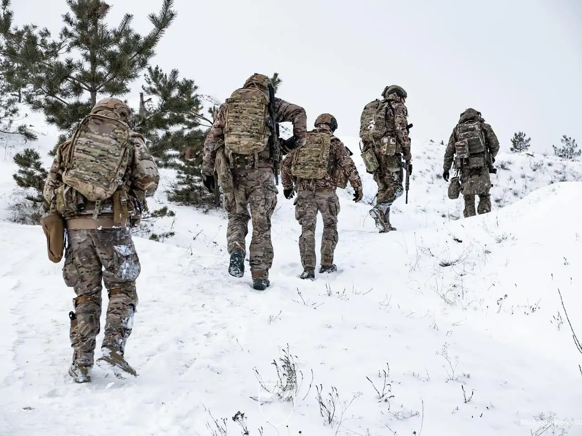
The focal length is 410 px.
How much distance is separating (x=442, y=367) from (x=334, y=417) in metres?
1.25

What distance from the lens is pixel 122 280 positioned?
3.19 m

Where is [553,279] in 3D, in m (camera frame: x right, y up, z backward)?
(3.05, -0.71, -4.92)

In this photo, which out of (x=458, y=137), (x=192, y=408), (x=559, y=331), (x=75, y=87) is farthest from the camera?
(x=458, y=137)

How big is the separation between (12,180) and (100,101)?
7872mm

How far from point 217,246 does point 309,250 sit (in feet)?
8.43

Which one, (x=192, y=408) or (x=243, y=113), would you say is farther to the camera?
(x=243, y=113)

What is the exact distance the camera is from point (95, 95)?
7883 mm

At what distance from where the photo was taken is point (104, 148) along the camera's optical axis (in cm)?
311

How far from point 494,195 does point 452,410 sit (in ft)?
43.6

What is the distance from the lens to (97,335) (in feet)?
13.2

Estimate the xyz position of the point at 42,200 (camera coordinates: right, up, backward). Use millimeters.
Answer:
(-4729, 327, -7698)

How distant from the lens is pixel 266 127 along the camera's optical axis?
205 inches

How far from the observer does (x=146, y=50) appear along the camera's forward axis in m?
7.99

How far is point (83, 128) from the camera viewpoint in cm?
314

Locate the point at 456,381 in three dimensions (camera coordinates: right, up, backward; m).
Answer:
(1.27, -1.25, -3.22)

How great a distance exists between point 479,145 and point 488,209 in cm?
148

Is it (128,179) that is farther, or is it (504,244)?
(504,244)

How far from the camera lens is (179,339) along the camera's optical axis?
390 centimetres

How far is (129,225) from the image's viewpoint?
3.37 meters

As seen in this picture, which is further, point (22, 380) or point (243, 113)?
point (243, 113)

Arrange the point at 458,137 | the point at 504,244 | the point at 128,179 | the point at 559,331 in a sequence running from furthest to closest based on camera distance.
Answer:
1. the point at 458,137
2. the point at 504,244
3. the point at 559,331
4. the point at 128,179

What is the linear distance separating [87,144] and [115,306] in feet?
4.13
